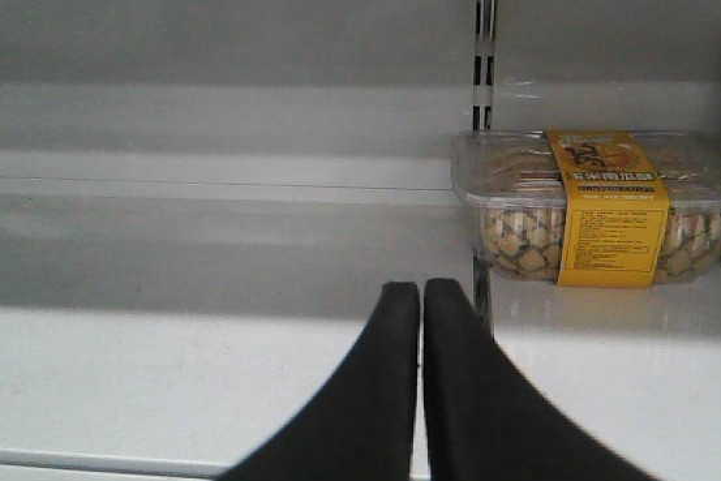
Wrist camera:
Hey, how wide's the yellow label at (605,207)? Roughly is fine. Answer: 0.07 m
